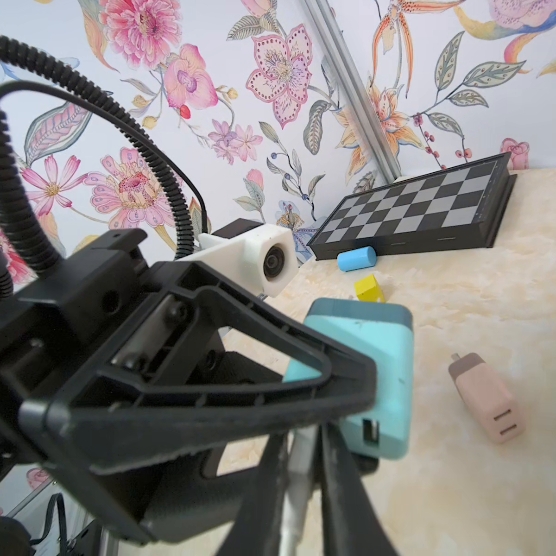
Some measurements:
To face the teal charger near [375, 327] head-on, the arm should shift in its camera frame up.
The side-to-side move that centers the gripper on the pink charger near [486, 394] is 13 centimeters right.
The distance between the lens and the teal charger near [375, 327] is 11 centimeters.
In the pointing direction, the distance still to close between the jaws and the pink charger near [486, 394] is 10 centimeters.
The lateral correction needed for the teal charger near [375, 327] is to the right.
